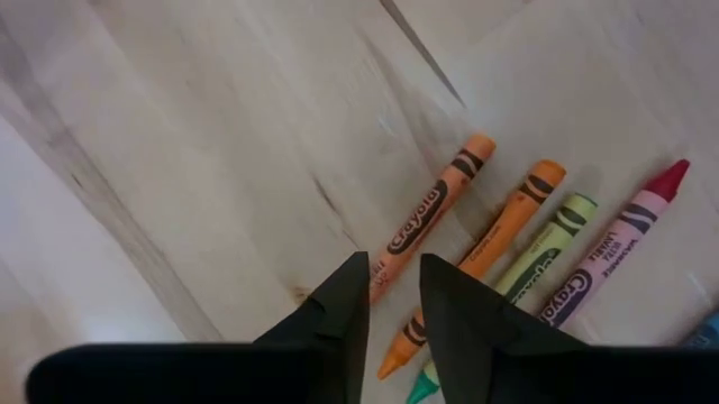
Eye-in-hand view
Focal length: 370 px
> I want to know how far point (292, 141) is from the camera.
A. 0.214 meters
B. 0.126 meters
B
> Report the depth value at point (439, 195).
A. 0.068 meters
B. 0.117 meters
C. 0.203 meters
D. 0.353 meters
B
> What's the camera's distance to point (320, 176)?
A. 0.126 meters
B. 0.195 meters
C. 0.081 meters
A
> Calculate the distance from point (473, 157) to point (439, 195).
0.016 meters
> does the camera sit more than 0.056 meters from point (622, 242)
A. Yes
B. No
A
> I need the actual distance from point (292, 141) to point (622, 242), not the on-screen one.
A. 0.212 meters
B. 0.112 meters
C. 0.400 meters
B
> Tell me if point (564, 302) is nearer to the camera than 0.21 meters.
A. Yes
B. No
A
